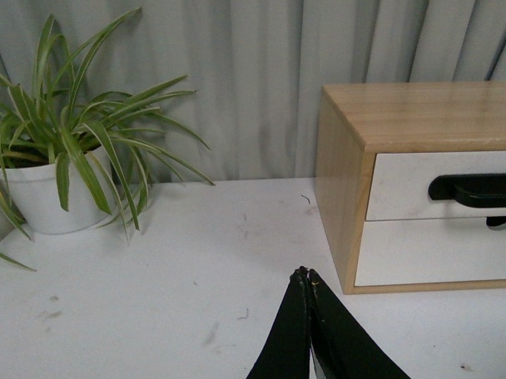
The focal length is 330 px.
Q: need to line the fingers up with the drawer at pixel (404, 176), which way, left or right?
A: right
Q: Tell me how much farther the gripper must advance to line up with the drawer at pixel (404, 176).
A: 0.220 m
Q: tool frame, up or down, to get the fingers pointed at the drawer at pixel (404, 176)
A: down
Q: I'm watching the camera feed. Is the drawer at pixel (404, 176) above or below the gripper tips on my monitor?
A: above
